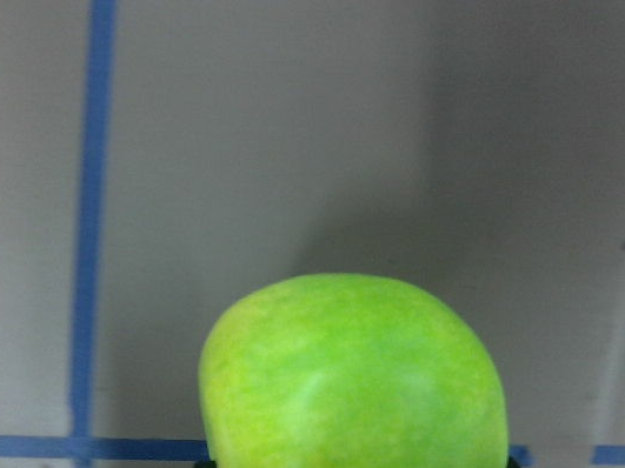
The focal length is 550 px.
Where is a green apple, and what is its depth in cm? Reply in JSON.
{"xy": [354, 402], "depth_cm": 13.9}
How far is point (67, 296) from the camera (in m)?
0.229
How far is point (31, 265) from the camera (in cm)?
22.6
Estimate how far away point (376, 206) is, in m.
0.235
